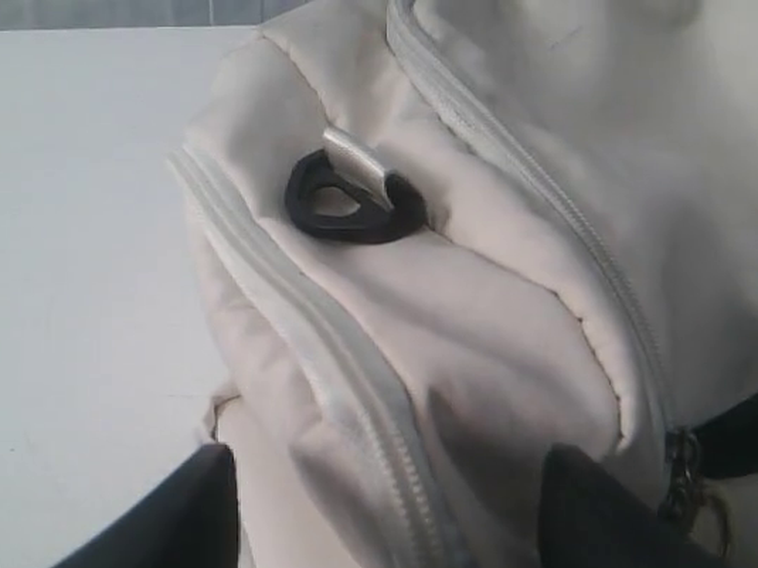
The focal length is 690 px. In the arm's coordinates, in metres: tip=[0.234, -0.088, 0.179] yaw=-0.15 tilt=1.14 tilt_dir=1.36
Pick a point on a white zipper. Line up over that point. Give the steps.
White zipper: pixel (357, 388)
Going straight down, the gripper lands at: (388, 506)
Gap right in the picture ≈ -0.006 m
Gap up in the picture ≈ 0.022 m
Picture right, in the arm's axes = (cos(yaw), sin(yaw)) = (cos(-0.15), sin(-0.15)) = (0.989, -0.149)
Picture up, in the arm's axes = (-sin(yaw), cos(yaw)) = (0.149, 0.989)
Move = gap right * picture right + gap up * picture up = -0.006 * (0.989, -0.149) + 0.022 * (0.149, 0.989) = (-0.003, 0.023) m
Target = tip + move = (0.234, -0.088) + (-0.003, 0.023) = (0.231, -0.065) m
Distance to move = sqrt((-0.003)^2 + 0.023^2) = 0.023 m
Already lined up (within 0.02 m)? 0.023 >= 0.02, so no
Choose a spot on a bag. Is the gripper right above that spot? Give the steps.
Bag: pixel (507, 233)
Going straight down, the gripper lands at: (388, 506)
Gap right in the picture ≈ 0.030 m
Gap up in the picture ≈ 0.075 m
Picture right, in the arm's axes = (cos(yaw), sin(yaw)) = (cos(-0.15), sin(-0.15)) = (0.989, -0.149)
Picture up, in the arm's axes = (-sin(yaw), cos(yaw)) = (0.149, 0.989)
Move = gap right * picture right + gap up * picture up = 0.030 * (0.989, -0.149) + 0.075 * (0.149, 0.989) = (0.041, 0.070) m
Target = tip + move = (0.234, -0.088) + (0.041, 0.070) = (0.275, -0.018) m
Distance to move = sqrt(0.041^2 + 0.070^2) = 0.081 m
Lined up (within 0.02 m)? 0.081 >= 0.02, so no
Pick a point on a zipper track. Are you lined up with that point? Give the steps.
Zipper track: pixel (455, 102)
Going straight down, the gripper lands at: (388, 506)
Gap right in the picture ≈ 0.020 m
Gap up in the picture ≈ 0.131 m
Picture right, in the arm's axes = (cos(yaw), sin(yaw)) = (cos(-0.15), sin(-0.15)) = (0.989, -0.149)
Picture up, in the arm's axes = (-sin(yaw), cos(yaw)) = (0.149, 0.989)
Move = gap right * picture right + gap up * picture up = 0.020 * (0.989, -0.149) + 0.131 * (0.149, 0.989) = (0.039, 0.127) m
Target = tip + move = (0.234, -0.088) + (0.039, 0.127) = (0.273, 0.039) m
Distance to move = sqrt(0.039^2 + 0.127^2) = 0.133 m
Lined up (within 0.02 m)? 0.133 >= 0.02, so no
